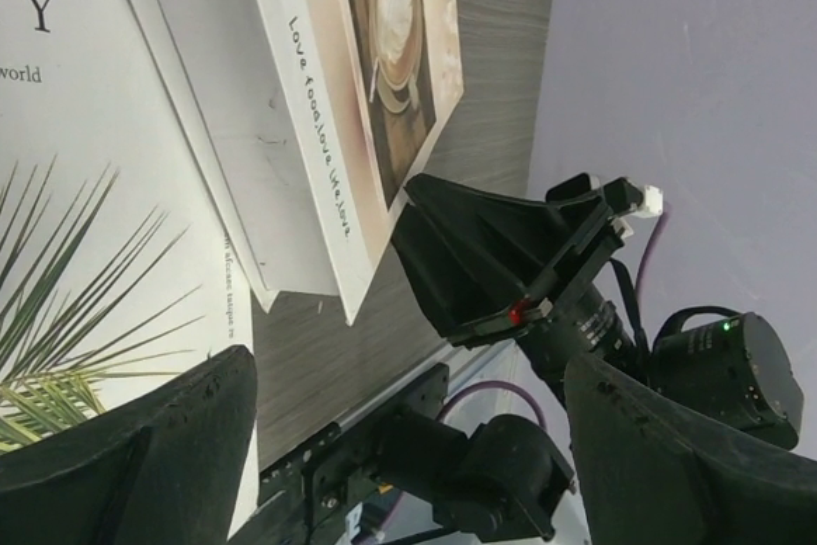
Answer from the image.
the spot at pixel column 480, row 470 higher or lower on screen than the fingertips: Lower.
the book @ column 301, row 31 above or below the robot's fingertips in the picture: Above.
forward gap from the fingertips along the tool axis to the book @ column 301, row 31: 10.8 cm.
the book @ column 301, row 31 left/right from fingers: Left: 3.6 cm.
